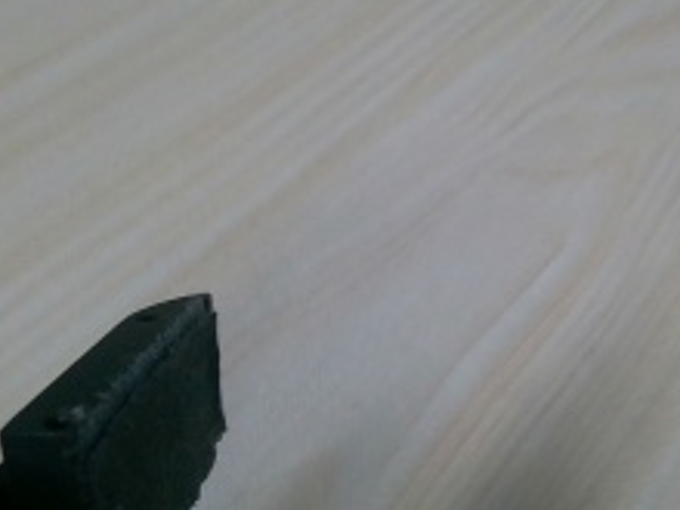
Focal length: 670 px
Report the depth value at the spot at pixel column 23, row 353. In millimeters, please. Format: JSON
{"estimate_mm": 146}
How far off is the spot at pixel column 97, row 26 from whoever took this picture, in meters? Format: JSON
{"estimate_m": 0.199}
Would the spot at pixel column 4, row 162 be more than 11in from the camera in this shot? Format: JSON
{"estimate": false}
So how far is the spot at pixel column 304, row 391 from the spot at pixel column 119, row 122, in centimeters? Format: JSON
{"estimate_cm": 8.8}
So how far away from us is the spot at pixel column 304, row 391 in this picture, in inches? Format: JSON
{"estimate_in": 5.4}
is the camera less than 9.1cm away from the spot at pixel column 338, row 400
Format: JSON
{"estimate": false}
